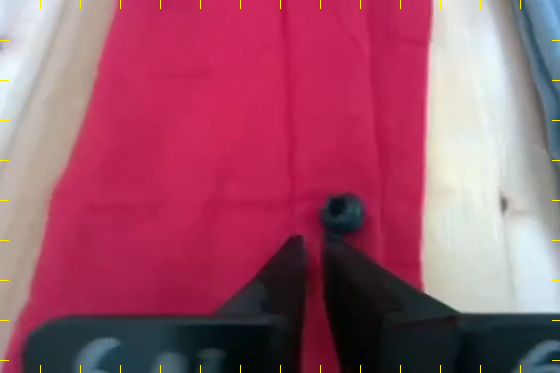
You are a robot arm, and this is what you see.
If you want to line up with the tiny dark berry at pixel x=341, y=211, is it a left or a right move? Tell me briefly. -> Right.
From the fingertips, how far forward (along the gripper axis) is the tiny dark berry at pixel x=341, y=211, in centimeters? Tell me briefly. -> Roughly 0.9 cm ahead of the tips.
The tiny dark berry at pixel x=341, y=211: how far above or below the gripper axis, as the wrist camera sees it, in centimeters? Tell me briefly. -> 0.9 cm up in the wrist view.
